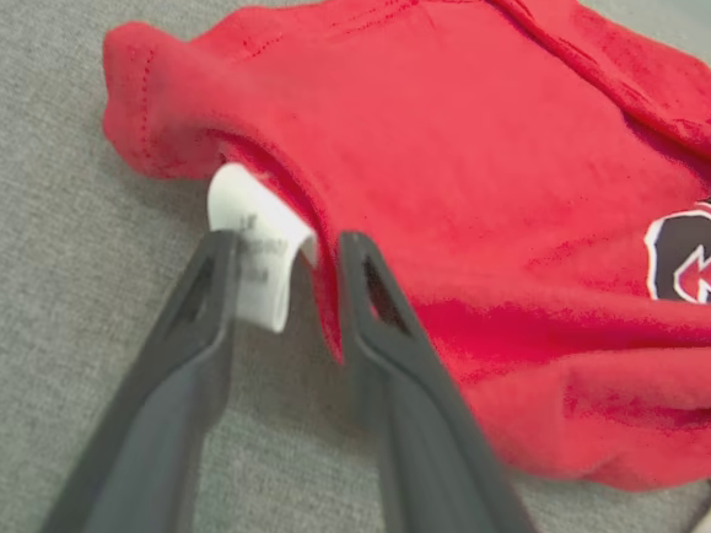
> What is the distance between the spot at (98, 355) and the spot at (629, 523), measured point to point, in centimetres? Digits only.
15.3
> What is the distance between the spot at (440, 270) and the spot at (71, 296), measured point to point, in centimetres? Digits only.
9.4
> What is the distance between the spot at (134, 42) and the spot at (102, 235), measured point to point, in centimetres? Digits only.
5.0
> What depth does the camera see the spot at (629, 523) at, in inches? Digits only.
7.3
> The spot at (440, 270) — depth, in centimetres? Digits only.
16.4
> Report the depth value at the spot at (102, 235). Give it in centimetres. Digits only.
14.8
